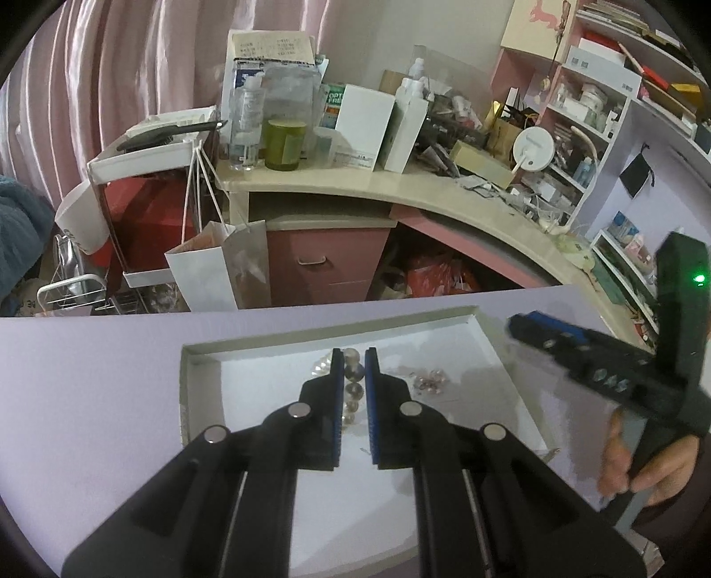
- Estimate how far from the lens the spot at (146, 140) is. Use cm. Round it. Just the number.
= 33
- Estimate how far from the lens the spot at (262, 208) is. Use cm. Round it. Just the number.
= 52
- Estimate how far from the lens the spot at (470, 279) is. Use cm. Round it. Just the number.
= 93
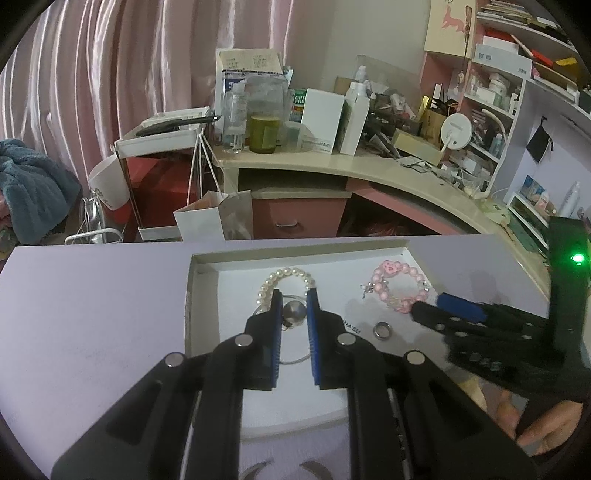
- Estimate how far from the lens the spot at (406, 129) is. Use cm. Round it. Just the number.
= 84
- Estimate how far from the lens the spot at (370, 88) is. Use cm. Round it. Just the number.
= 71
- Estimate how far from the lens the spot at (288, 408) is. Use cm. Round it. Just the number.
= 15
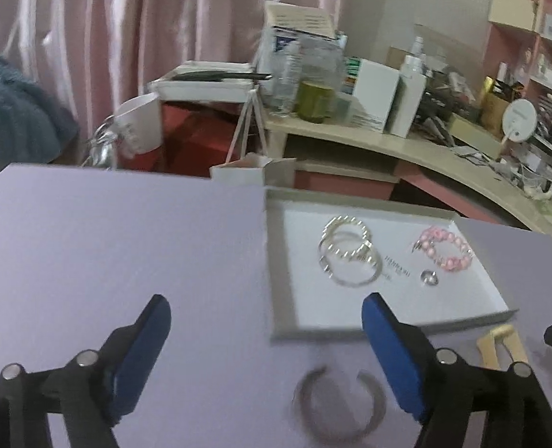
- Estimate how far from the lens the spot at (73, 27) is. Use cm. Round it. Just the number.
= 64
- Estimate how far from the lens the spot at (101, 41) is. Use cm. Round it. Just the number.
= 71
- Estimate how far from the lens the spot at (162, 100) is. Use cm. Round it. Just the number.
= 56
